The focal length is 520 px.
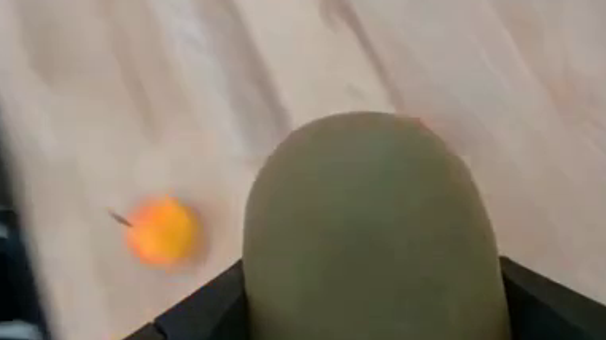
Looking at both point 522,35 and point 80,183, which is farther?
point 80,183

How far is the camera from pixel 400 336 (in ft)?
0.249

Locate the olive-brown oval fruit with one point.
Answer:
[377,283]

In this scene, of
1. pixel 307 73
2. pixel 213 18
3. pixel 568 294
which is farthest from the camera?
pixel 213 18

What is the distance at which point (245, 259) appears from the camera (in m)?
0.089

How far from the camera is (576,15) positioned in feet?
0.566

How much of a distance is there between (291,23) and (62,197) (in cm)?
16.5

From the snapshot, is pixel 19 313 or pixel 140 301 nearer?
pixel 140 301

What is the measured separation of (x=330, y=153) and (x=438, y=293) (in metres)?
0.028

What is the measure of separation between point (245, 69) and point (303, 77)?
0.101ft

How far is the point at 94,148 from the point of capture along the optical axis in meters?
0.282

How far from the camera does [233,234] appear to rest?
0.764ft

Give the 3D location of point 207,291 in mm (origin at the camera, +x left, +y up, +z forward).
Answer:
(16, -21, 87)

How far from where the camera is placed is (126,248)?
26.4 cm

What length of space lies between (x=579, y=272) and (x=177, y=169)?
0.179 m

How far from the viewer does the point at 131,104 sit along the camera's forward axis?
27.2 cm

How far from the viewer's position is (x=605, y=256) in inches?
6.33

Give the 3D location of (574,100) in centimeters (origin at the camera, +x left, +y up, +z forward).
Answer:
(-9.1, 2.3, 17.0)
